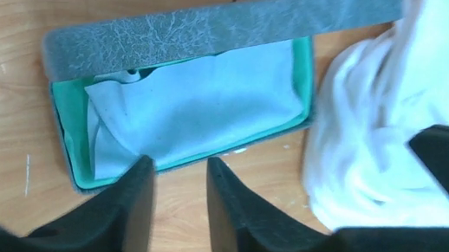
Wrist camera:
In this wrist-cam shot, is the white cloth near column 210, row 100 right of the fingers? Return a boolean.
True
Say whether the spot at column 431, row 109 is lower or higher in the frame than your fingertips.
Higher
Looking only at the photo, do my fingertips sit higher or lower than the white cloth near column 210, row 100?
Lower
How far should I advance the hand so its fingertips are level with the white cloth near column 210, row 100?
Approximately 0.066 meters
